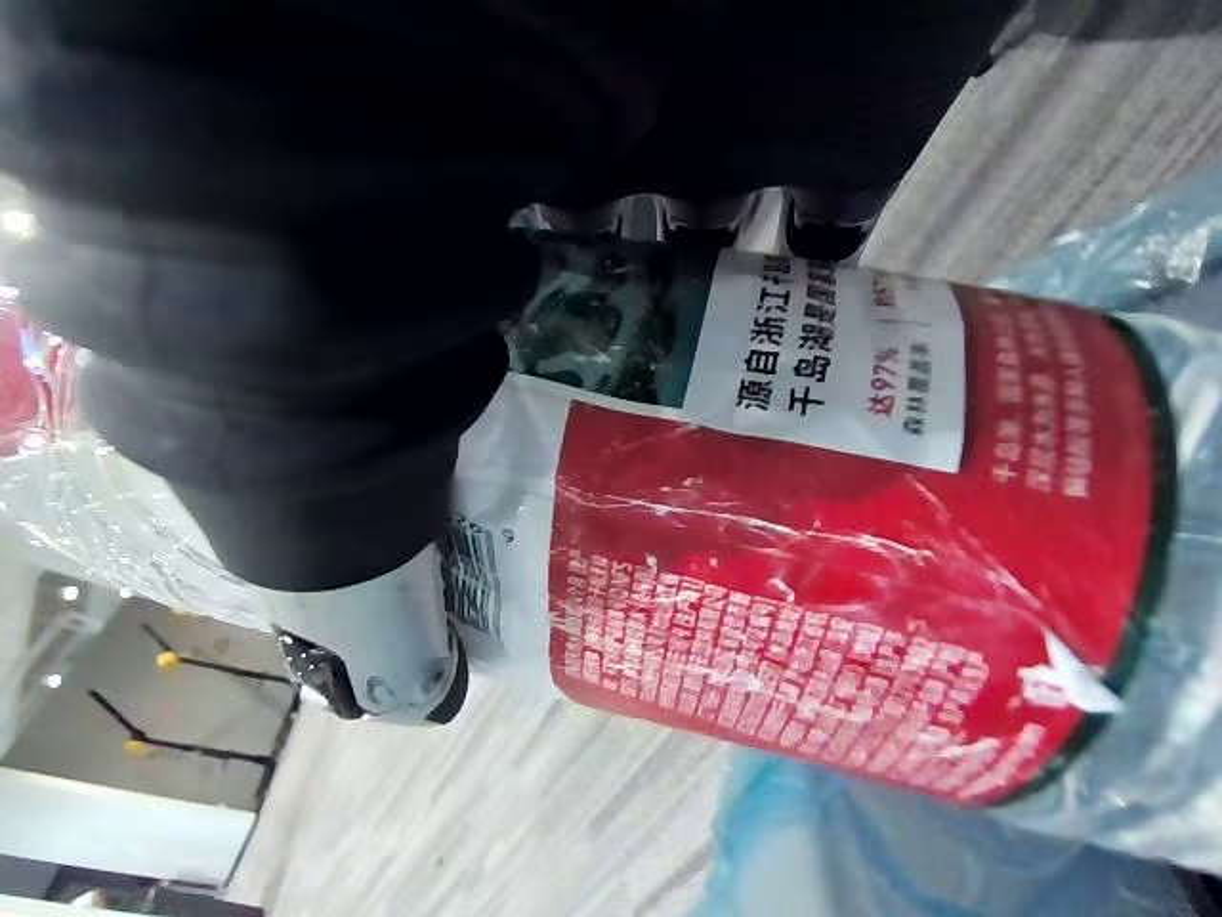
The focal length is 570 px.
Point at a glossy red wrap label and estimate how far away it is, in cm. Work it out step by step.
Pixel: (909, 625)
Endpoints: (559, 473), (1142, 576)
Span in pixels = √((1142 - 559)² + (576 - 473)²) = 592 px
True span ≈ 7.5 cm
Distance from the camera = focal length · true span / span in pixels = 570 · 7.5 / 592 = 7.2 cm
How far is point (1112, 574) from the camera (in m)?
0.07
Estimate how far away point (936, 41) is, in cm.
6.0
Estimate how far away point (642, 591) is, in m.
0.08
